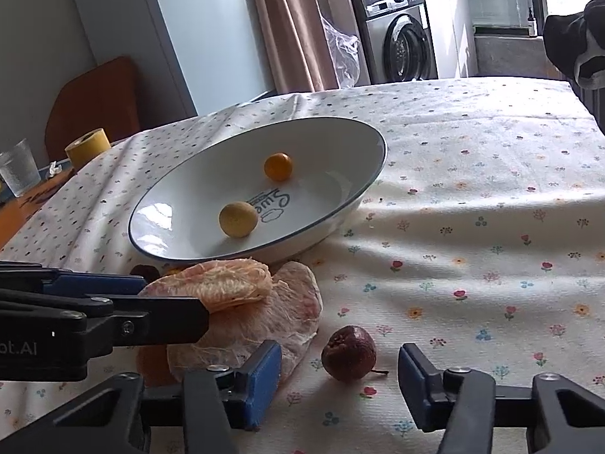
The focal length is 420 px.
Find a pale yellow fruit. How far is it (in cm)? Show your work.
Location: (238, 218)
Endpoints: (225, 205), (251, 231)
Apparent span = sqrt((251 - 225)^2 + (231 - 205)^2) = 37 px
Physical span ≈ 2.7 cm
Depth = focal length * physical span / apparent span = 420 * 2.7 / 37 = 30.6 cm
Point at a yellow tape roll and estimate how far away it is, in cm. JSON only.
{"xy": [93, 143], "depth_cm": 59.9}
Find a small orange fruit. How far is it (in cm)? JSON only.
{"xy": [278, 166], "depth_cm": 34.6}
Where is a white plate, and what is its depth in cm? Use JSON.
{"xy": [337, 156], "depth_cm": 33.7}
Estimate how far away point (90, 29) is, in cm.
111.8
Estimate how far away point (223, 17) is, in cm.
107.5
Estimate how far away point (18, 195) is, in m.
0.655
